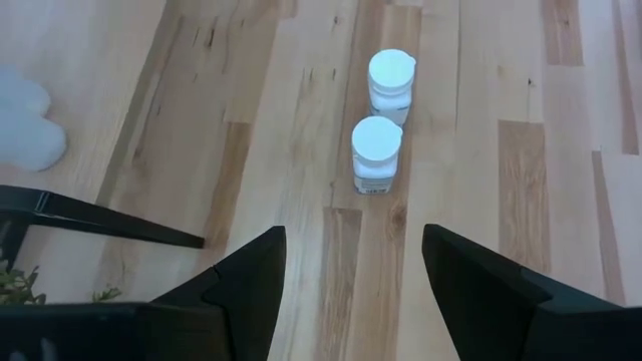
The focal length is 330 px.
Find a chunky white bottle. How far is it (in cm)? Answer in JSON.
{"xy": [377, 133], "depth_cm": 25.4}
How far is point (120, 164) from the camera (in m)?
0.209
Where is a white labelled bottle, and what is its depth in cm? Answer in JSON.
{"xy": [32, 135], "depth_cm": 18.3}
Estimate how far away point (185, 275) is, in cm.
31.8
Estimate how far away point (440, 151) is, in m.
0.335
